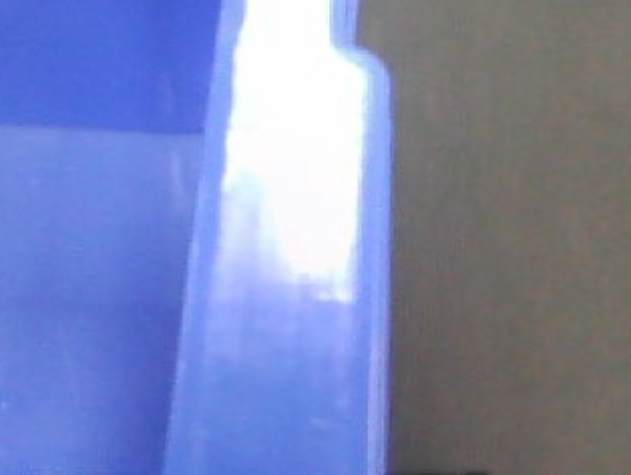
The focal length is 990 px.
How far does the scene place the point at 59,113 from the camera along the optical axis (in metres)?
0.311

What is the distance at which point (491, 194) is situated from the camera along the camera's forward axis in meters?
0.482

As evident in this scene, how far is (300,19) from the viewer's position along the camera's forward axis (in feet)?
0.434

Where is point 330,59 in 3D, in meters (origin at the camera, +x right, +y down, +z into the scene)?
(0.002, -0.023, 0.129)

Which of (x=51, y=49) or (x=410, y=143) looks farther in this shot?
(x=410, y=143)

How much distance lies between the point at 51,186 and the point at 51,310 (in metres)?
0.043

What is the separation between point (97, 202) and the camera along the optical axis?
1.004 feet

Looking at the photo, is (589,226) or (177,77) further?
(589,226)

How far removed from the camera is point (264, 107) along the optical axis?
0.410 feet

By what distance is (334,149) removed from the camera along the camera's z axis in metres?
0.123

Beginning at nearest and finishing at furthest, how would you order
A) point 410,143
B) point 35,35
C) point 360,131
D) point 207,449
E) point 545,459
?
point 207,449
point 360,131
point 35,35
point 545,459
point 410,143

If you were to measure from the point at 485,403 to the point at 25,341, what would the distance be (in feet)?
0.707

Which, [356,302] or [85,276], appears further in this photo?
[85,276]

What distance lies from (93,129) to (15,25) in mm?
48

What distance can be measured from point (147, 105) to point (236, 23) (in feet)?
0.586

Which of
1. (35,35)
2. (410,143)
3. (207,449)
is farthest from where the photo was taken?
(410,143)

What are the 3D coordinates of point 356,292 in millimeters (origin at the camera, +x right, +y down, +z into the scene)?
(5, 6, 114)

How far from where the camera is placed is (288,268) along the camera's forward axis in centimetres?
11.5

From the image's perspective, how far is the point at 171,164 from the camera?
0.313m

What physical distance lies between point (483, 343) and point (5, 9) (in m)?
0.256

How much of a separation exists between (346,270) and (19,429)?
0.604 ft

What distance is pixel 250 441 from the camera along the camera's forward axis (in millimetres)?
104

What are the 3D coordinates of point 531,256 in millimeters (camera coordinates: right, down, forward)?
(98, 9, 466)
